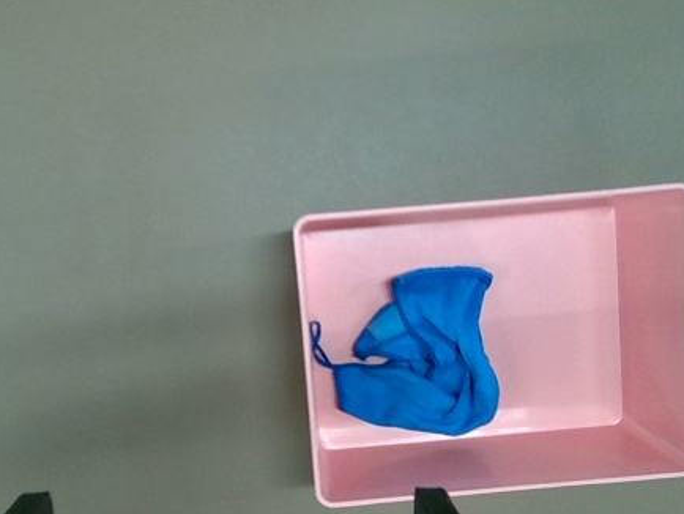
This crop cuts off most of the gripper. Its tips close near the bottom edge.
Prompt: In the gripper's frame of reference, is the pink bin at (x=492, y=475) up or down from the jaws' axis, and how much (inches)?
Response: 6.0 in down.

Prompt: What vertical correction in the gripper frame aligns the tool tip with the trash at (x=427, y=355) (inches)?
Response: 2.4 in down.

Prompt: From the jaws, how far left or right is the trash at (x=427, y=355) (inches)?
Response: 6.3 in to the right.

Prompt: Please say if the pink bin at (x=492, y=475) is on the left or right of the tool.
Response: Right.

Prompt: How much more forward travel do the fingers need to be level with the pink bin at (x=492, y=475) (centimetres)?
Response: 34.7 cm.

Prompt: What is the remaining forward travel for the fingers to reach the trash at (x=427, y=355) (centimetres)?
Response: 40.8 cm.

